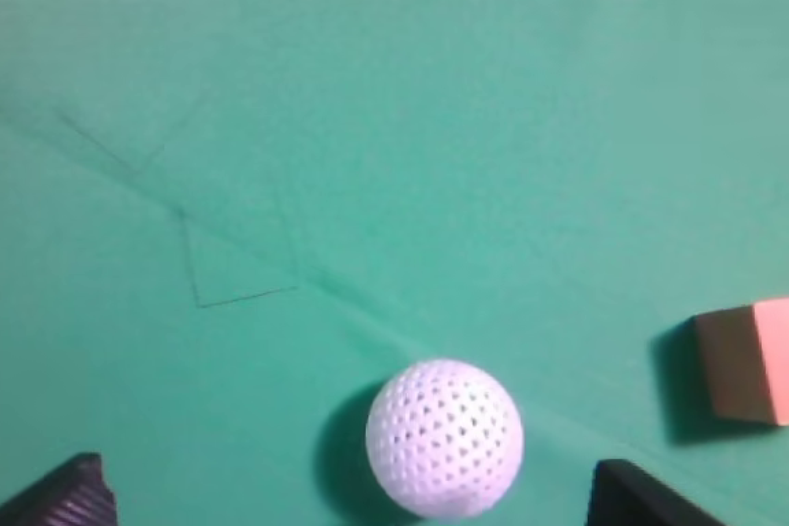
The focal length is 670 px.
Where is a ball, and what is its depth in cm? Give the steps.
Location: (445, 439)
Edge pixels: (445, 359), (445, 518)
Size in pixels = 518 - 359 = 159 px
Physical size ≈ 4.1 cm
Distance from the camera = focal length × physical size / size in pixels = 670 × 4.1 / 159 = 17.3 cm
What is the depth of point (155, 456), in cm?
20.5
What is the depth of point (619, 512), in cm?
9.6
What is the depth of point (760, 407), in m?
0.177
